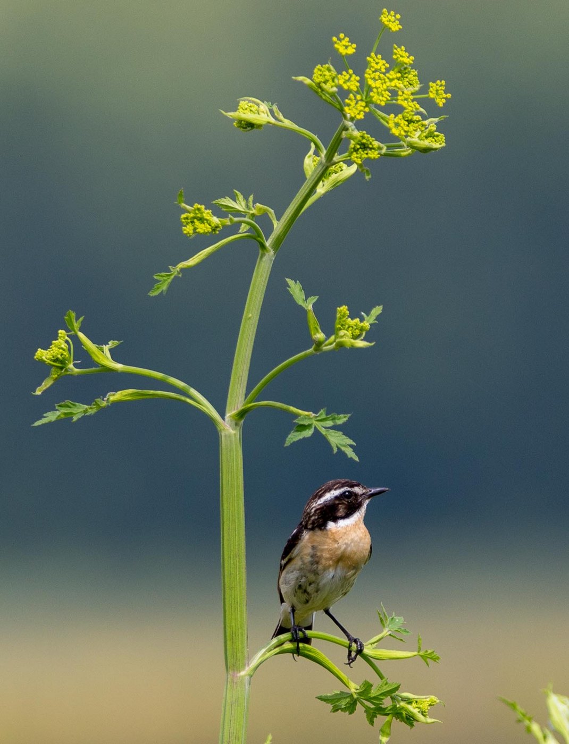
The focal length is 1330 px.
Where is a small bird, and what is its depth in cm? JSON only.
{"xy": [325, 559], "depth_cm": 74.3}
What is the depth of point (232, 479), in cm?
56.2
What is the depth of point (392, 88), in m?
0.561
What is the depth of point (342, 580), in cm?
75.0
